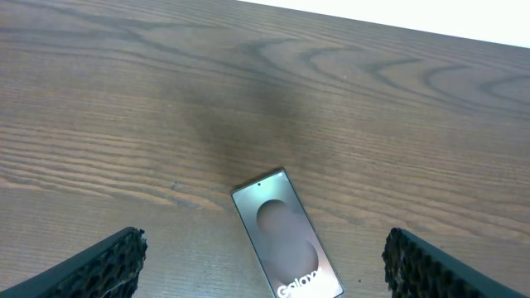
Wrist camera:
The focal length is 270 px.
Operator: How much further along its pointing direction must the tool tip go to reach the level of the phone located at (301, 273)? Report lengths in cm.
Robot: 14.8 centimetres
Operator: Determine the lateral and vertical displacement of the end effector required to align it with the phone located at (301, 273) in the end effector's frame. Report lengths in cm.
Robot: 4.0 centimetres right, then 19.7 centimetres down
